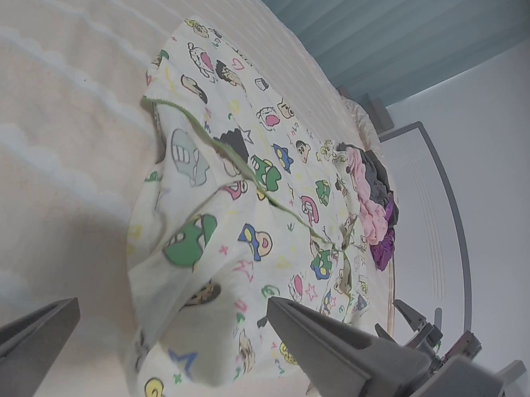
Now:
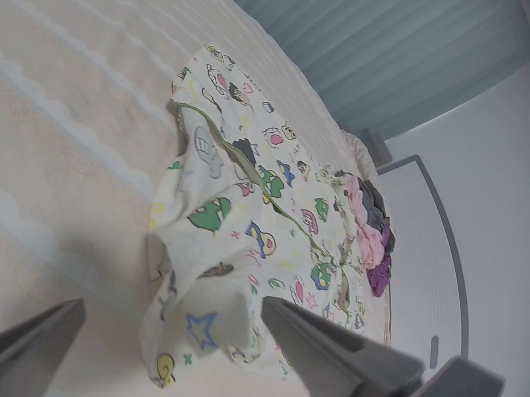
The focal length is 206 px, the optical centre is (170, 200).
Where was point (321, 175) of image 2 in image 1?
[321, 154]
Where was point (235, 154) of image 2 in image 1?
[224, 149]
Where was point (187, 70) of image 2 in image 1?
[163, 54]
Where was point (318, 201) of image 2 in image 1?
[319, 184]
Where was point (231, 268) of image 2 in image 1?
[218, 289]
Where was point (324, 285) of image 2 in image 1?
[325, 274]
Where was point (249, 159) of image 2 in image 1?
[240, 154]
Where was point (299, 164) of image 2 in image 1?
[297, 144]
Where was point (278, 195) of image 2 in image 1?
[275, 187]
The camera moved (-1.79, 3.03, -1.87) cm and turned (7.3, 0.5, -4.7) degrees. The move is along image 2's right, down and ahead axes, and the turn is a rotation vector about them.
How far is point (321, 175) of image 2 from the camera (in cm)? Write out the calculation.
Same point in image 1: (321, 154)
Lens distortion: too large to triangulate
Depth by eye ≈ 39.2 cm
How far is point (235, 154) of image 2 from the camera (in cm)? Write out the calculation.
Same point in image 1: (224, 149)
Lens distortion: small
Corrected for the turn = (224, 149) rotated by (-7.3, -0.5, 4.7) degrees = (224, 181)
Shift in y = 181 - 154 = 27 px
Pixels from centre = 181 - 200 = -19 px
Depth = (focal length * move down - pixels from centre * move ahead) / shift = (206 * 3.03 - (-19) * (-1.87)) / 27 = (624.18 - 35.53) / 27 = 588.65 / 27 = 21.8 cm
